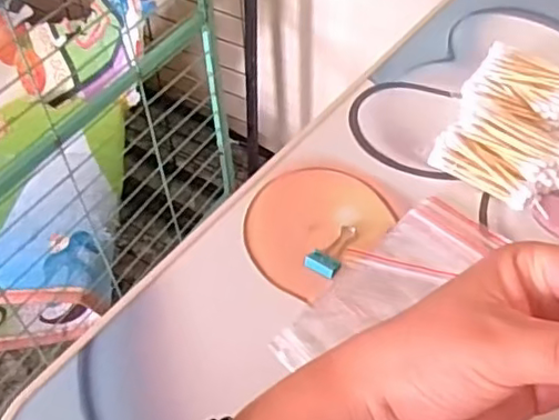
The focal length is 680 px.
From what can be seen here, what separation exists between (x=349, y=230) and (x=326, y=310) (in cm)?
5.8

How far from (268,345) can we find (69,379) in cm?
10.5

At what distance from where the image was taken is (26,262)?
76.2 cm

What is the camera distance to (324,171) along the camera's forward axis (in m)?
0.44

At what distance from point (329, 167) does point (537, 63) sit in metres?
0.17

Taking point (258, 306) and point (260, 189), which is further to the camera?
point (260, 189)

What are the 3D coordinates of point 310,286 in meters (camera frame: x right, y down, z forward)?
(0.018, 0.044, 0.392)

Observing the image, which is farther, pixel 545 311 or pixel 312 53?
pixel 312 53

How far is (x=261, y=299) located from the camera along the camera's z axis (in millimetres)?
388

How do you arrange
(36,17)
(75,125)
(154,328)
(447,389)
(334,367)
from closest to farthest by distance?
(447,389), (334,367), (154,328), (75,125), (36,17)

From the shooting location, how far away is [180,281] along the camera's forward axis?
397mm

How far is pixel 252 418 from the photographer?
0.27 meters

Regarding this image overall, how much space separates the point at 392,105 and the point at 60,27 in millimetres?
713

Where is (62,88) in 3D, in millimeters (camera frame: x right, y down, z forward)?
(-338, -190, 1093)

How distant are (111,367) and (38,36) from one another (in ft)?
2.79

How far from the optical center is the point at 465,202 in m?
0.43

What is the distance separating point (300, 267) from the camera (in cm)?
40.0

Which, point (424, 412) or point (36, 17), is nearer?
point (424, 412)

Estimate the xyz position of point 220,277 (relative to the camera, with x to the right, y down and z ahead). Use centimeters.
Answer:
(-3.4, 3.9, 39.8)

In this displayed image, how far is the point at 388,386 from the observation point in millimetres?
260

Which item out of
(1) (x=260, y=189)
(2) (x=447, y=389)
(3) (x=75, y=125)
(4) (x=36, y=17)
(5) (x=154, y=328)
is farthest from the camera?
(4) (x=36, y=17)

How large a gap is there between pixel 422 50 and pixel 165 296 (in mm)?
280

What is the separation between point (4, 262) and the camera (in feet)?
2.40
